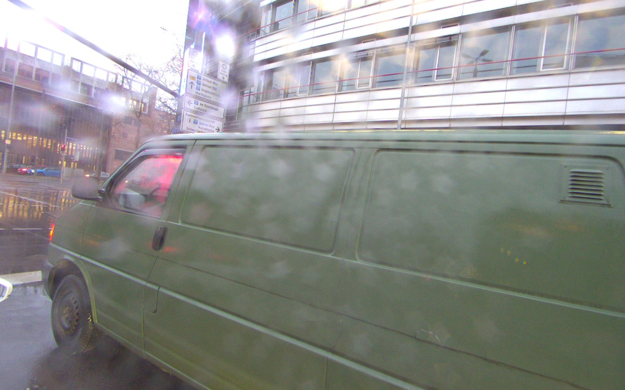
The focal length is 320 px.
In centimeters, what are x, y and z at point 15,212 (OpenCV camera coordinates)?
(-3050, 87, 3278)

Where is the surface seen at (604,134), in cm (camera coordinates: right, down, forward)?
(106, -24, 117)

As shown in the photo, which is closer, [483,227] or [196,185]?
[483,227]

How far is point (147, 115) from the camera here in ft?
48.4

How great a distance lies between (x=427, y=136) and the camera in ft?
4.64

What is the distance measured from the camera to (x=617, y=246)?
3.46 feet

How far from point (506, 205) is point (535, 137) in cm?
34

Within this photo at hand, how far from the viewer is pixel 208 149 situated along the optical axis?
2.10 m

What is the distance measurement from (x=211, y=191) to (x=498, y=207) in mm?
1582

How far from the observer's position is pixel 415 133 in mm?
1533

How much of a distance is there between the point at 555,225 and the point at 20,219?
44.4 m

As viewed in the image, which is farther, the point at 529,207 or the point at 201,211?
the point at 201,211

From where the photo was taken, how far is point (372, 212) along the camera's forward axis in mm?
1335

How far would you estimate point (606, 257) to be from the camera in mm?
1063

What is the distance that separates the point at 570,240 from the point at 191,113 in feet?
53.8

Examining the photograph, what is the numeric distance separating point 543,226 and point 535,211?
0.15 m

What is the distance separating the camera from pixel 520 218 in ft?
3.68

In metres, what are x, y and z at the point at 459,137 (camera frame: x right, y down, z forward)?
(0.61, -0.27, 1.35)

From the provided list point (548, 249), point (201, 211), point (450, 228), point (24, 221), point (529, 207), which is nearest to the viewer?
point (548, 249)

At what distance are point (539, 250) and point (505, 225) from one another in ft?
0.57

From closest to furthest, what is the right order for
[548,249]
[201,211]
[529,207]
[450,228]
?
[548,249] → [529,207] → [450,228] → [201,211]

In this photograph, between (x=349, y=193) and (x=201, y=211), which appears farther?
(x=201, y=211)

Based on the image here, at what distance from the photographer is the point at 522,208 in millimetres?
1129
